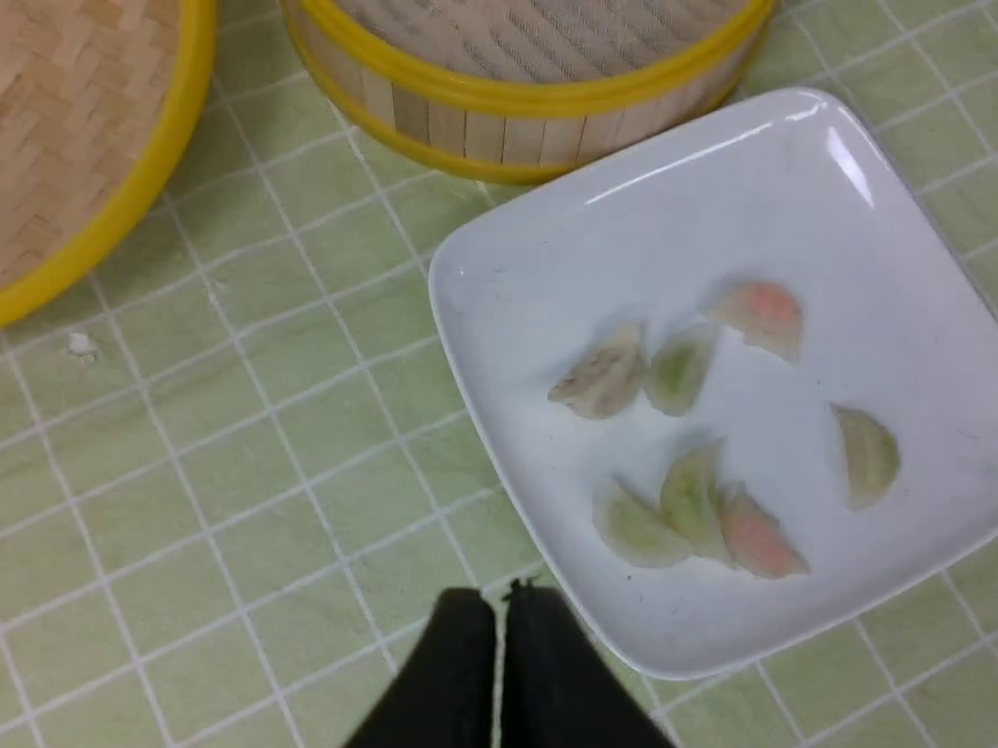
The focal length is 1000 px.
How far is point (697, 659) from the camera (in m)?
0.421
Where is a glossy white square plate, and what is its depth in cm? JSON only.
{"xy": [965, 378], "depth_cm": 46.7}
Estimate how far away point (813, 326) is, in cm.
47.3
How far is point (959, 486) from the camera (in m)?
0.455
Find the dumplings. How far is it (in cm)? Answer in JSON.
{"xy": [692, 501], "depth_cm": 44.4}
